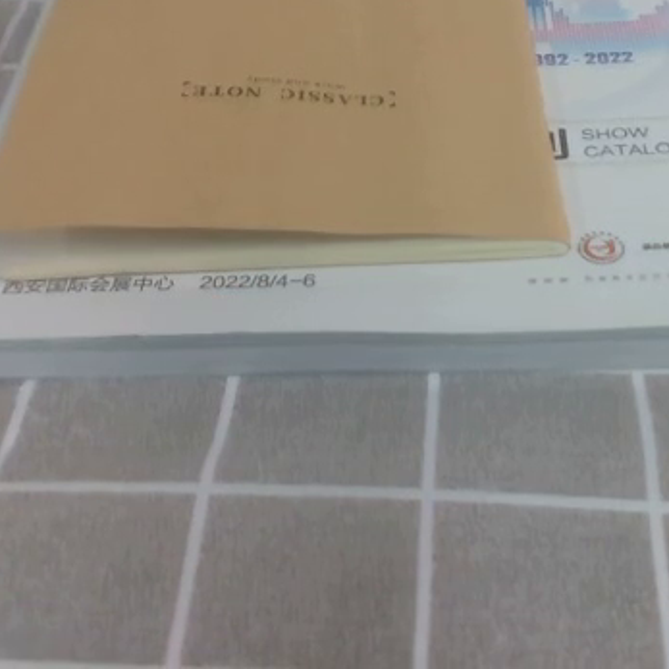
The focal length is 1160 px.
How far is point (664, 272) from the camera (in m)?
0.29
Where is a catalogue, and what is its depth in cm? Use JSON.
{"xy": [641, 33], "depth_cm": 36.3}
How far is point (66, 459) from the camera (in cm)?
26.3
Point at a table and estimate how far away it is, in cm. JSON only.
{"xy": [392, 556], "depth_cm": 24.3}
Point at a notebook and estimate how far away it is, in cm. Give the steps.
Position in the image: (276, 54)
Edge pixels: (31, 58), (532, 41)
Span in the image = sqrt((532 - 31)**2 + (58 - 41)**2) = 501 px
Actual span ~ 14.5 cm
Distance = focal length * actual span / span in the image = 1160 * 14.5 / 501 = 33.6 cm
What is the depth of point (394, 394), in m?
0.27
